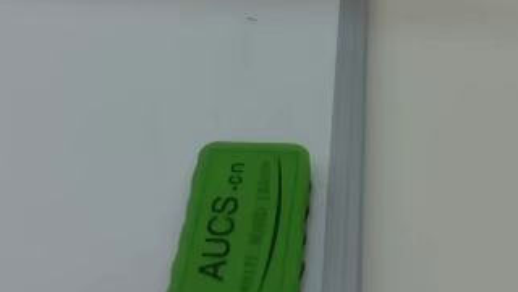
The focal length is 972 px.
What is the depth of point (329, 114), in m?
0.54
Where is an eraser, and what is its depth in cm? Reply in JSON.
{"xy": [240, 244], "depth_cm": 44.8}
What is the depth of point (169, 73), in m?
0.57
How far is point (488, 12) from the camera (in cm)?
60.5
